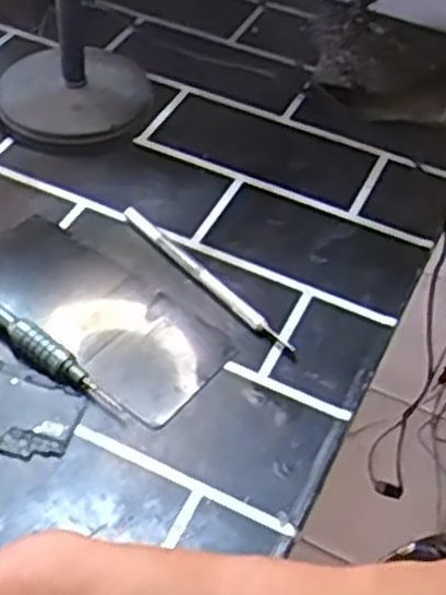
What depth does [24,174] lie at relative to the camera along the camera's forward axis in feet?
1.809

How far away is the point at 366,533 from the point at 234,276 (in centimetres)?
89.9

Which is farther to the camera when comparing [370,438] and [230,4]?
[370,438]

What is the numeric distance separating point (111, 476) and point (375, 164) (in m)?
0.286

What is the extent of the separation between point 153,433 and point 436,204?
246 millimetres

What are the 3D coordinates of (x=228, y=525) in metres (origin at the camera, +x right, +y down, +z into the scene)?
(0.002, 0.103, 0.405)

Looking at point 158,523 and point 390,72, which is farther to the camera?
point 390,72

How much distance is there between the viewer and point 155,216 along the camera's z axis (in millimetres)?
523

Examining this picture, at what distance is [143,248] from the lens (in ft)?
1.679

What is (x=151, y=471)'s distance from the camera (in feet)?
1.362

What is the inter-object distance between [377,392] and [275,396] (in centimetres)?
102.3

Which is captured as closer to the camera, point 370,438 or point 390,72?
point 390,72

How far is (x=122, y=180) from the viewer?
21.62 inches

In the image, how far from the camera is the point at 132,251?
0.511 meters

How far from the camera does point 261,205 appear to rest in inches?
21.71

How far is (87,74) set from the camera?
59.3 centimetres

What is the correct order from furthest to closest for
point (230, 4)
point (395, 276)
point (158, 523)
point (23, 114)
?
1. point (230, 4)
2. point (23, 114)
3. point (395, 276)
4. point (158, 523)

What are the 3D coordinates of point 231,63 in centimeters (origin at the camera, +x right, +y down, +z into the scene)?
(0.7, -17.4, 64.1)

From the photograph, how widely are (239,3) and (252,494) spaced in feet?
1.487

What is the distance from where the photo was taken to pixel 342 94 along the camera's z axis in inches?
24.16

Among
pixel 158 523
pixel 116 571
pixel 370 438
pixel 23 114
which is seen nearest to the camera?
pixel 116 571

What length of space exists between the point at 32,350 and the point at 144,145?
0.189 metres

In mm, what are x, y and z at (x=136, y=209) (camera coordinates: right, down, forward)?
(-52, -54, 524)
